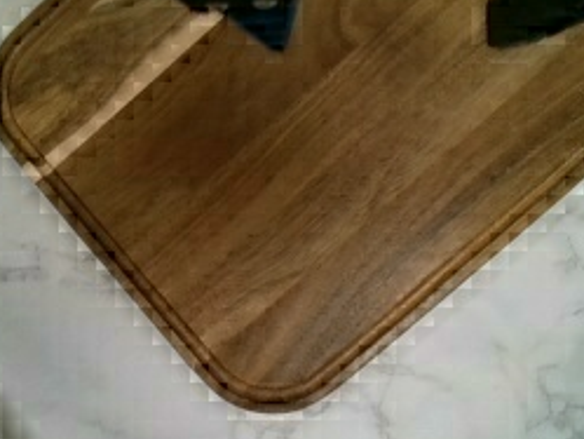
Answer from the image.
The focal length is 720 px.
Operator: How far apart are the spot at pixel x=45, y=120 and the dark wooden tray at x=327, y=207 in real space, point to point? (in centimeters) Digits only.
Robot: 19.3
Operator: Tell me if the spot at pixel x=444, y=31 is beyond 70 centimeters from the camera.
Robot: nope
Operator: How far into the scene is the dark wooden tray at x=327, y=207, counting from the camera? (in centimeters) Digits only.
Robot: 45.2
